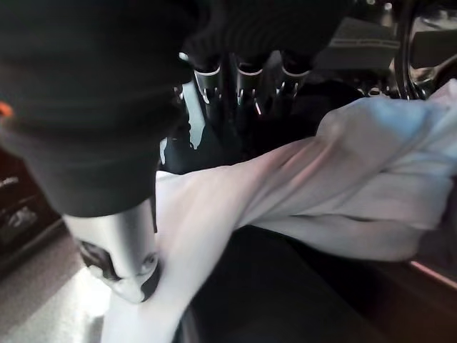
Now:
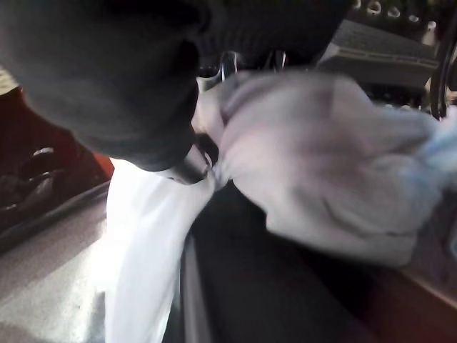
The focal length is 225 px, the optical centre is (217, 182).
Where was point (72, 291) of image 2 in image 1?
[59, 330]
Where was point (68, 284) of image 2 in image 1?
[54, 324]
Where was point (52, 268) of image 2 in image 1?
[33, 308]
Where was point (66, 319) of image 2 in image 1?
out of view
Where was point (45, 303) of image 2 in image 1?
out of view
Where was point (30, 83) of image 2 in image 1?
on the gripper
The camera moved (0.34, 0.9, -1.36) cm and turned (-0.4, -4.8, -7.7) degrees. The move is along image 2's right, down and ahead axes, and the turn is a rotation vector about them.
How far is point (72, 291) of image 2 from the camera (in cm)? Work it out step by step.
Match in image 1: (59, 330)
Lens distortion: small
With the camera's turn undone = (59, 330) rotated by (0.4, 4.8, 7.7) degrees = (69, 300)
Parallax in y = 300 - 291 = 9 px, too small to triangulate
Depth ≈ 38.6 cm
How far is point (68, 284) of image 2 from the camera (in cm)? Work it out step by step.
Match in image 1: (54, 324)
Lens distortion: small
With the camera's turn undone = (54, 324) rotated by (0.4, 4.8, 7.7) degrees = (66, 293)
Parallax in y = 293 - 284 = 9 px, too small to triangulate
Depth ≈ 39.2 cm
